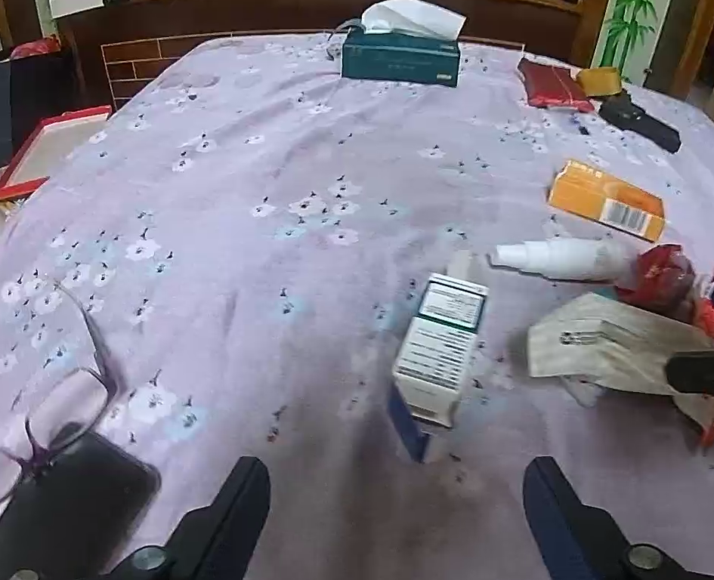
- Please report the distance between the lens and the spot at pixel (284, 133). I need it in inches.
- Somewhere near 17.6 in.
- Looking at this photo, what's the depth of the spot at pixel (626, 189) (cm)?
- 35.9 cm or so.
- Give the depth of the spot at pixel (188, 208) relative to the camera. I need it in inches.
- 14.3 in.
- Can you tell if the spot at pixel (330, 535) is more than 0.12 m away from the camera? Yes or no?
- Yes.
